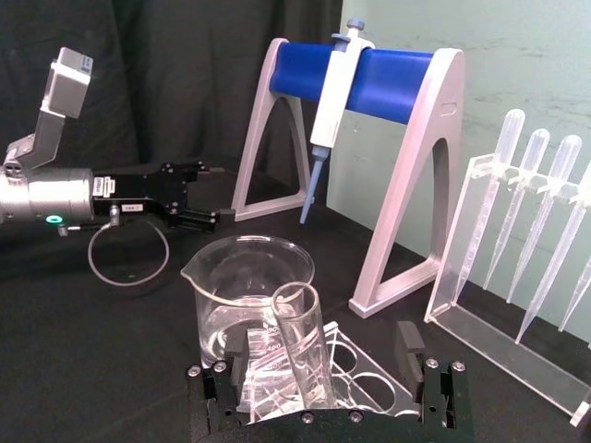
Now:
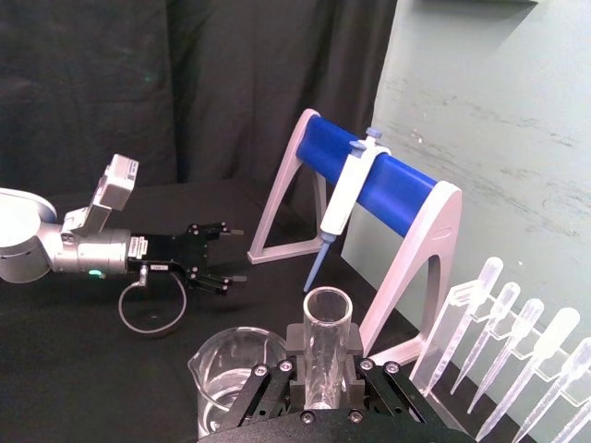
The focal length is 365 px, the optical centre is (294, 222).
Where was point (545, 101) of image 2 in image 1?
[510, 17]
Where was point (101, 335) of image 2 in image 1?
[69, 301]
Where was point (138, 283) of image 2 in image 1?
[110, 224]
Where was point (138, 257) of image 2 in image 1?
[106, 195]
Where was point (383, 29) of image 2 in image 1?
out of view
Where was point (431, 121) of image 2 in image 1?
hidden
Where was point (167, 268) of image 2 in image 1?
[142, 208]
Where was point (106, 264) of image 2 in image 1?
[67, 207]
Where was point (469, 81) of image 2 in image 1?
[430, 17]
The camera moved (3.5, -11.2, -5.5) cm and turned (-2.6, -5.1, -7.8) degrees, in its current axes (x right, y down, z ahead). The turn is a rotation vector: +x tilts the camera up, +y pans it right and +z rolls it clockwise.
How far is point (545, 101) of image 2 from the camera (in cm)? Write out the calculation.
Same point in image 1: (510, 17)
Lens distortion: small
With the camera's turn undone = (510, 17) rotated by (2.6, 5.1, 7.8) degrees = (593, 17)
Parallax in y = 17 - 101 = -84 px
Pixels from centre = 17 - 222 = -205 px
Depth = (focal length * move down - pixels from centre * move ahead) / parallax = (365 * (-11.2) - (-205) * (-5.5)) / (-84) = (-4088 - 1127.5) / (-84) = -5215.5 / (-84) = 62.1 cm
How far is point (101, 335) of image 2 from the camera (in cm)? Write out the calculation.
Same point in image 1: (69, 301)
Lens distortion: small
With the camera's turn undone = (69, 301) rotated by (2.6, 5.1, 7.8) degrees = (106, 253)
Parallax in y = 253 - 335 = -82 px
Pixels from centre = 253 - 222 = 31 px
Depth = (focal length * move down - pixels from centre * move ahead) / parallax = (365 * (-11.2) - 31 * (-5.5)) / (-82) = (-4088 - (-170.5)) / (-82) = -3917.5 / (-82) = 47.8 cm
